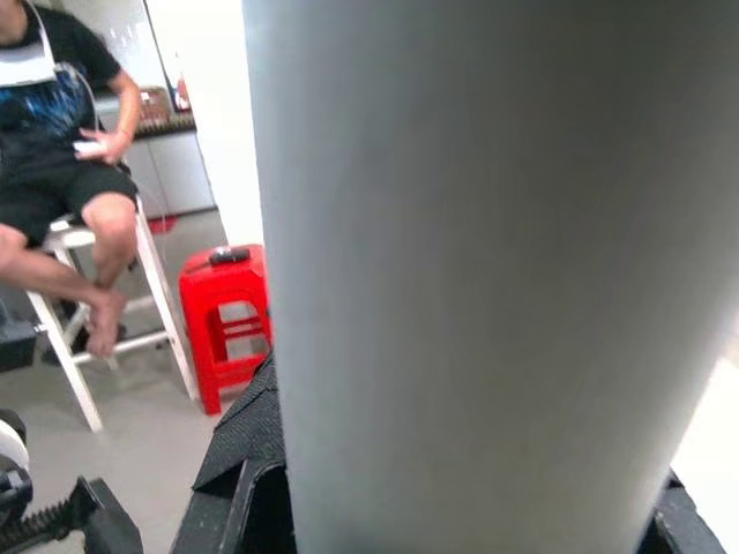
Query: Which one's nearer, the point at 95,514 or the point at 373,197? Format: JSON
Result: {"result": "point at 373,197"}
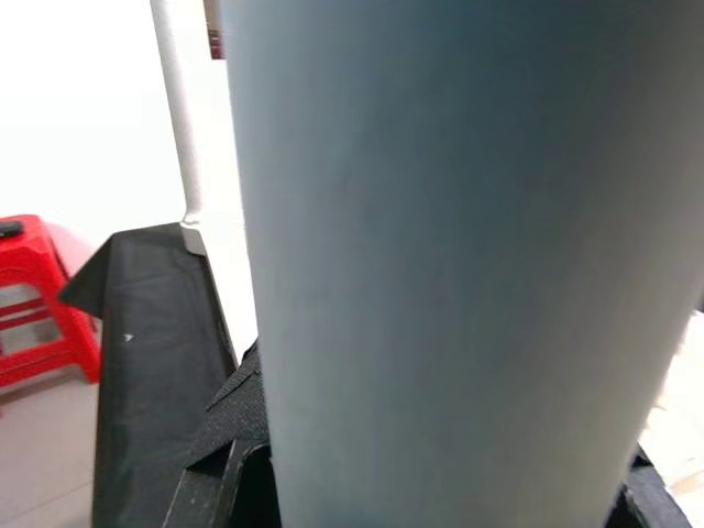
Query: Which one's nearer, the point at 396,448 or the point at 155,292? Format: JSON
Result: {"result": "point at 396,448"}
